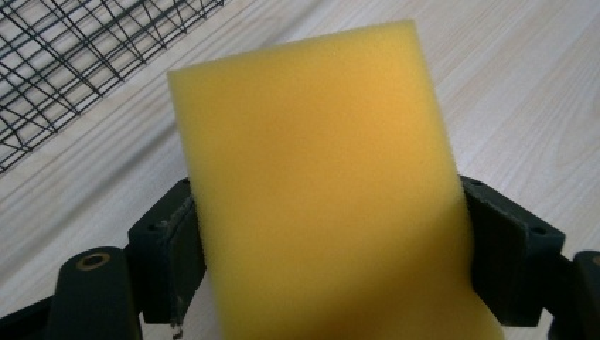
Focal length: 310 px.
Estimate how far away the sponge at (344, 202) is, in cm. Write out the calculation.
True span ≈ 6.7 cm
Edge pixels: (201, 234), (457, 178)
Span in pixels = √((457 - 201)² + (234 - 178)²) = 262 px
Distance from the camera = focal length × true span / span in pixels = 310 × 6.7 / 262 = 7.9 cm
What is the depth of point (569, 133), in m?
0.177
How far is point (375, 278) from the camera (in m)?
0.075
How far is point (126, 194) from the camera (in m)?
0.145
